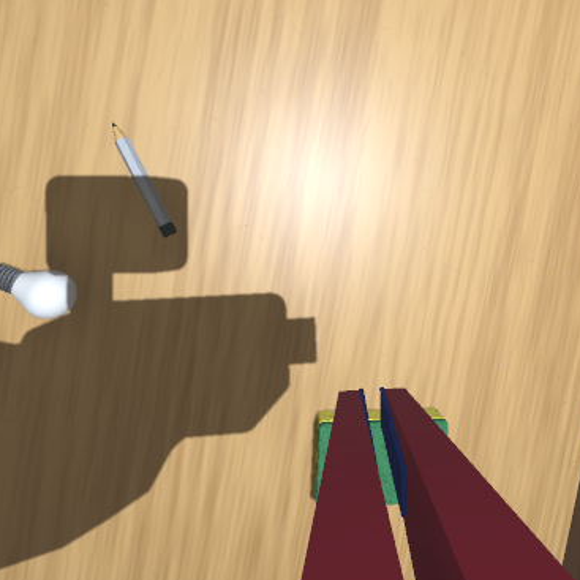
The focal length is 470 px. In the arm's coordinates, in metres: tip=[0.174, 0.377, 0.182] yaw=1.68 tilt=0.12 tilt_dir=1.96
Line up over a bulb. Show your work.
Bulb: pixel (35, 290)
Going straight down, the gripper lands at: (301, 259)
Offset right in the picture ≈ -0.179 m
Offset up in the picture ≈ -0.006 m
Picture right, in the arm's axes = (cos(yaw), sin(yaw)) = (cos(1.68), sin(1.68)) = (-0.109, 0.994)
Picture up, in the arm's axes = (-sin(yaw), cos(yaw)) = (-0.994, -0.109)
Move = offset right × picture right + offset up × picture up = -0.179 × (-0.109, 0.994) + (-0.006) × (-0.994, -0.109) = (0.025, -0.177) m
New position = tip + move = (0.174, 0.377) + (0.025, -0.177) = (0.199, 0.200) m
Length of the move = √(0.025² + (-0.177)²) = 0.179 m
Lined up before the move (within 0.02 m)? 0.179 ≥ 0.02, so no
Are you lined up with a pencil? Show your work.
Pencil: pixel (143, 182)
Going straight down, the gripper lands at: (301, 259)
Offset right in the picture ≈ -0.113 m
Offset up in the picture ≈ 0.064 m
Picture right, in the arm's axes = (cos(yaw), sin(yaw)) = (cos(1.68), sin(1.68)) = (-0.109, 0.994)
Picture up, in the arm's axes = (-sin(yaw), cos(yaw)) = (-0.994, -0.109)
Move = offset right × picture right + offset up × picture up = -0.113 × (-0.109, 0.994) + 0.064 × (-0.994, -0.109) = (-0.051, -0.119) m
New position = tip + move = (0.174, 0.377) + (-0.051, -0.119) = (0.123, 0.258) m
Length of the move = √((-0.051)² + (-0.119)²) = 0.129 m
Lined up (within 0.02 m)? 0.129 ≥ 0.02, so no
